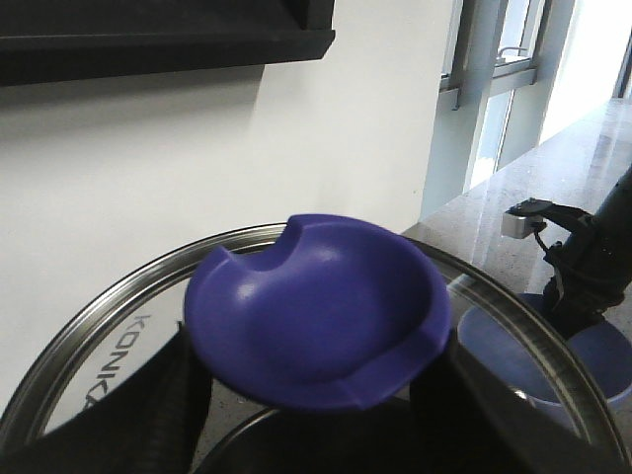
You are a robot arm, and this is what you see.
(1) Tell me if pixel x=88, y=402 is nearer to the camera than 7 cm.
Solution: No.
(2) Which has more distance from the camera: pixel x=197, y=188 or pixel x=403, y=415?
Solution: pixel x=197, y=188
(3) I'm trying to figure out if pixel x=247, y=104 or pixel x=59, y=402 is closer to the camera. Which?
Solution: pixel x=59, y=402
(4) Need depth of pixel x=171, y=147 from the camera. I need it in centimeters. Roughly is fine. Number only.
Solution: 39
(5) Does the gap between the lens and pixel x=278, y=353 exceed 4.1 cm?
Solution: Yes.
